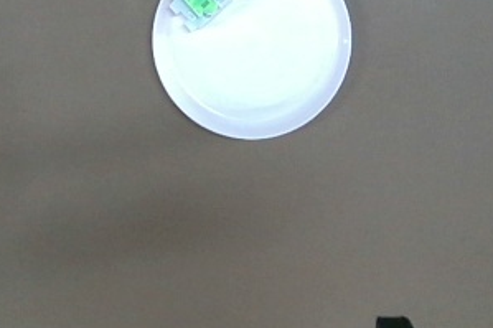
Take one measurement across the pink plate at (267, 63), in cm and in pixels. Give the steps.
Actual size ≈ 18.6 cm
Edges: (152, 39), (352, 39)
Size in the image = 352 - 152 = 200 px
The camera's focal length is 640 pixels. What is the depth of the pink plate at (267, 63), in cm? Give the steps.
Depth = focal length × actual size / size in the image = 640 × 18.6 / 200 = 59.5 cm
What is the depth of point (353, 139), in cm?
61.5
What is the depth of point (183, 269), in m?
0.638
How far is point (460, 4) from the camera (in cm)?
59.5
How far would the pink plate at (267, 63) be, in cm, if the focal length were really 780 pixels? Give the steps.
Depth = focal length × actual size / size in the image = 780 × 18.6 / 200 = 72.5 cm
